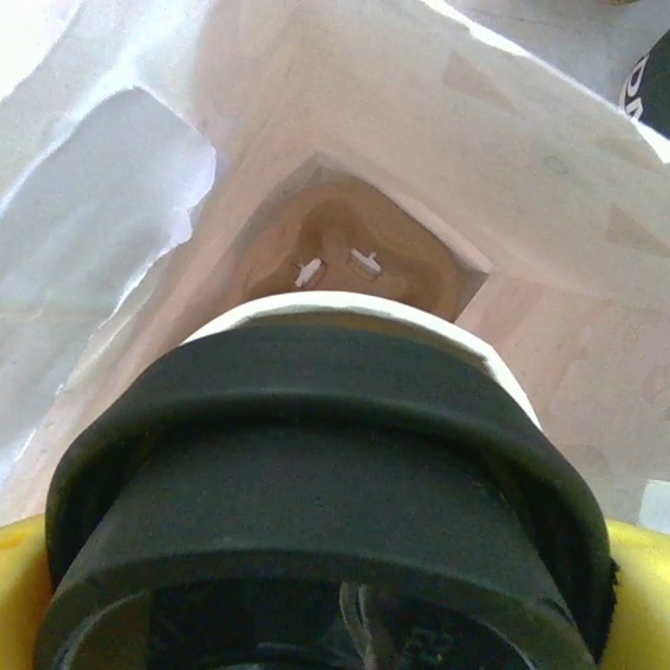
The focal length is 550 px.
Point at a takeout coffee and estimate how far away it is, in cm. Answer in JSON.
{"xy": [328, 476], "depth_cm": 5.9}
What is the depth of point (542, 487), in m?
0.070
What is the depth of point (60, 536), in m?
0.077
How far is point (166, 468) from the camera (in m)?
0.066
